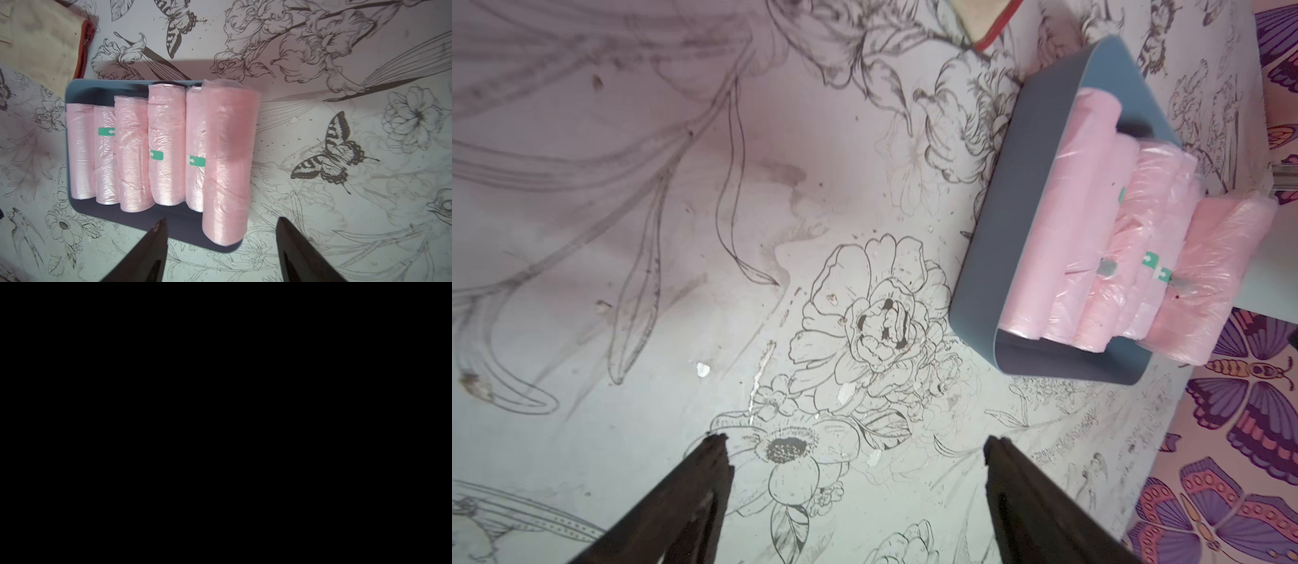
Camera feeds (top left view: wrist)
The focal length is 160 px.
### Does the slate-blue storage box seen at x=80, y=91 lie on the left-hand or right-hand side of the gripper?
left

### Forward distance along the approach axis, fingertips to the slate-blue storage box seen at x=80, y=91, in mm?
177

